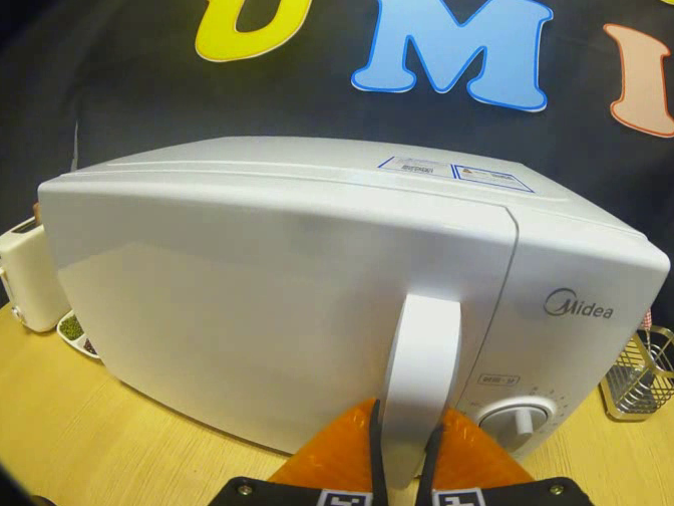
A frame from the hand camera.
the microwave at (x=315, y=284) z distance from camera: 11.4 cm
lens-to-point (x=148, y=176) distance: 13.7 cm
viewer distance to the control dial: 11.1 cm
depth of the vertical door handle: 9.0 cm
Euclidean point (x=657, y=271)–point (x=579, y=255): 3.7 cm
